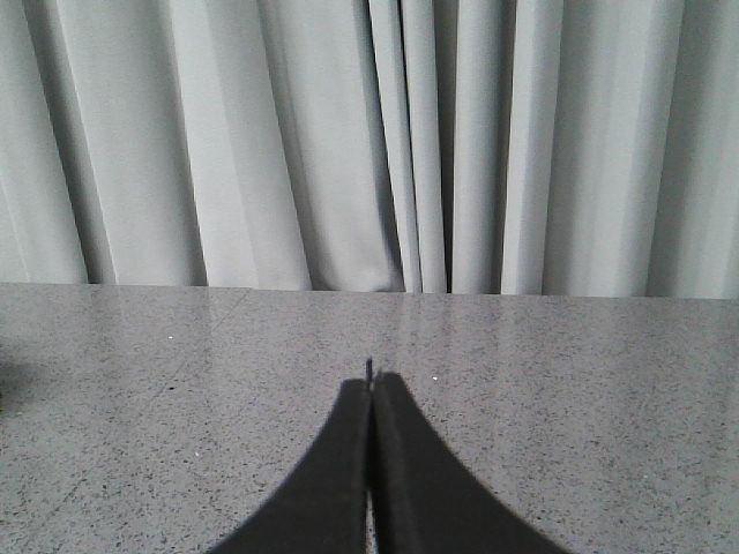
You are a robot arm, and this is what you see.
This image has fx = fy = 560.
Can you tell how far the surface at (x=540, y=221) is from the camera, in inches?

Its depth is about 25.2 in.

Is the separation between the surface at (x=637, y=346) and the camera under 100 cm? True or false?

True

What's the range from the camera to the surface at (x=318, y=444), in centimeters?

Somewhere near 8.6 cm.

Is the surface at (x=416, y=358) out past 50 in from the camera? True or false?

False

